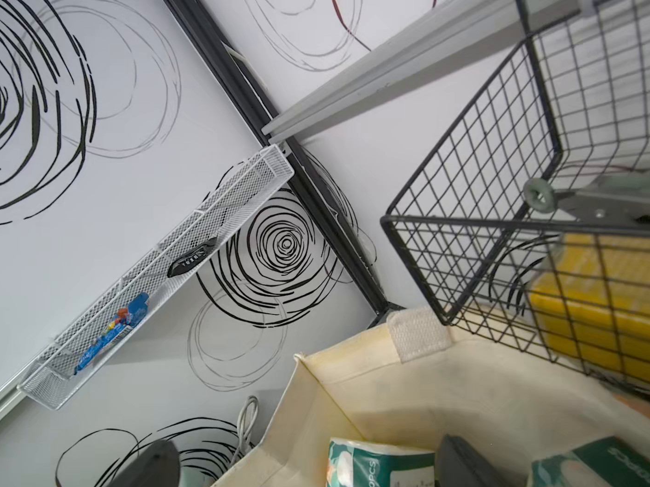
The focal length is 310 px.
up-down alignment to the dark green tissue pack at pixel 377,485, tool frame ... 12.2 centimeters down
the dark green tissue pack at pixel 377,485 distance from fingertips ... 14.6 centimeters
